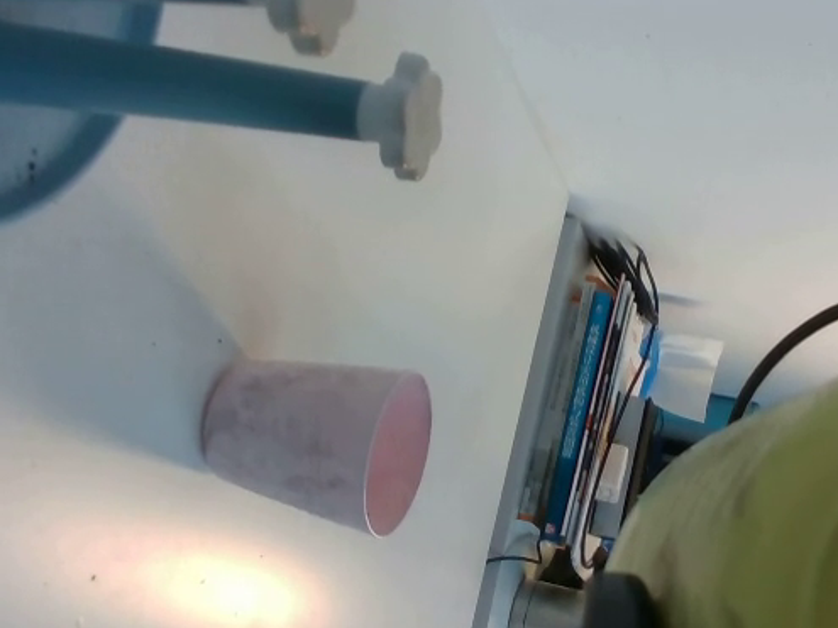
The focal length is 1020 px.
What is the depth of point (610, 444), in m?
1.126
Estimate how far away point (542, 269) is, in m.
1.011
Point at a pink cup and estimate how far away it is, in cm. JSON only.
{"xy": [324, 444], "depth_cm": 43.7}
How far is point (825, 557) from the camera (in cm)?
9.4
